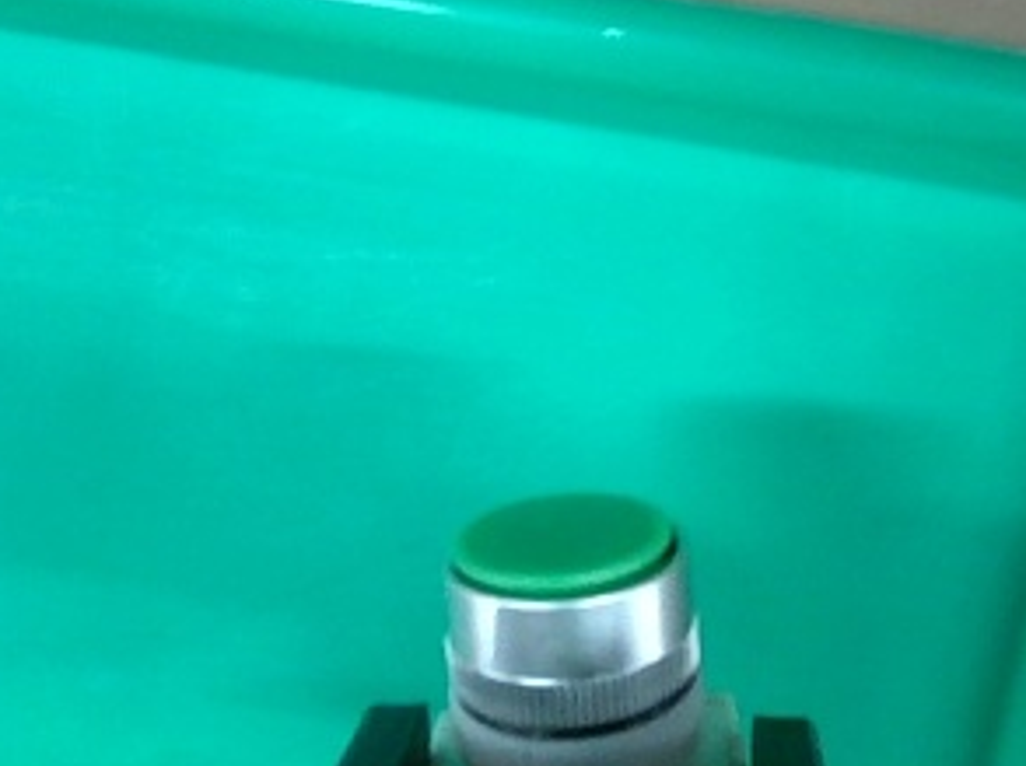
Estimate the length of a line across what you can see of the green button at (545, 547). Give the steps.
True size ~ 2.5 cm
Edge pixels: (456, 547), (674, 547)
Size in pixels = 674 - 456 = 218 px
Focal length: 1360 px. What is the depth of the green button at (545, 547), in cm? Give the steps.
Distance = focal length * true size / size in pixels = 1360 * 2.5 / 218 = 15.6 cm
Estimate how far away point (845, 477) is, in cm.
20.6
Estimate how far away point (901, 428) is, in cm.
20.3
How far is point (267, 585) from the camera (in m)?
0.220
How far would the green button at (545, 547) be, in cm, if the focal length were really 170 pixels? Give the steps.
Distance = focal length * true size / size in pixels = 170 * 2.5 / 218 = 1.9 cm
